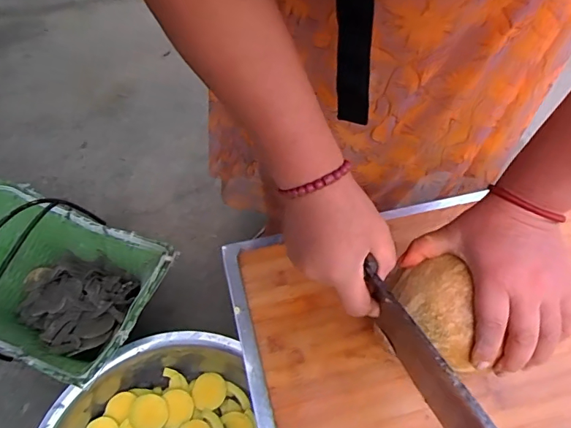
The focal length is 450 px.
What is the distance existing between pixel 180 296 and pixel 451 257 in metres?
0.81

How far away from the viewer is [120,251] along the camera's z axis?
101.1 centimetres

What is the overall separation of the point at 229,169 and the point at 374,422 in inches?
20.61

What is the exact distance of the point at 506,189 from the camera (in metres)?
0.41

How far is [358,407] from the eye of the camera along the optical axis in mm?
488

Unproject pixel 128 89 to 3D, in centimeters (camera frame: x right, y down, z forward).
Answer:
(-49.6, -39.3, 138.9)

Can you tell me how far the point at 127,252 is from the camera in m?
1.01

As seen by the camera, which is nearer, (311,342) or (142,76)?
(311,342)

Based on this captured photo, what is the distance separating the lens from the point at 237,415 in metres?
0.94

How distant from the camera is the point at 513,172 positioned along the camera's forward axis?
40.5cm

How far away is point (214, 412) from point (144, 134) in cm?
80.5

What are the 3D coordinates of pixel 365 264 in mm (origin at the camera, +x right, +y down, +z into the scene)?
(67, 42, 386)

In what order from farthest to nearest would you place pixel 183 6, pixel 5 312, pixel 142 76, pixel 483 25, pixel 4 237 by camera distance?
pixel 142 76 → pixel 5 312 → pixel 4 237 → pixel 483 25 → pixel 183 6

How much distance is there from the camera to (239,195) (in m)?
0.96

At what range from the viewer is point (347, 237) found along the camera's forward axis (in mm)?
368

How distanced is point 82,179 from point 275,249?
0.86 metres

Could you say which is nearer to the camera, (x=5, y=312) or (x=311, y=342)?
(x=311, y=342)

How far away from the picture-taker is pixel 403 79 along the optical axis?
457mm

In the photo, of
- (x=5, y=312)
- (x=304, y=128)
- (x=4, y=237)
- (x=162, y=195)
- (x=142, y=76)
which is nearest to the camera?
(x=304, y=128)

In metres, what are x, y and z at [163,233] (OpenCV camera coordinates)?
(-0.324, 0.051, 1.174)

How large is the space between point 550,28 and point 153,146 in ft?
3.47

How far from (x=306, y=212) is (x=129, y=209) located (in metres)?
0.92

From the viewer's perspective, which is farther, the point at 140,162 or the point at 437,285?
the point at 140,162
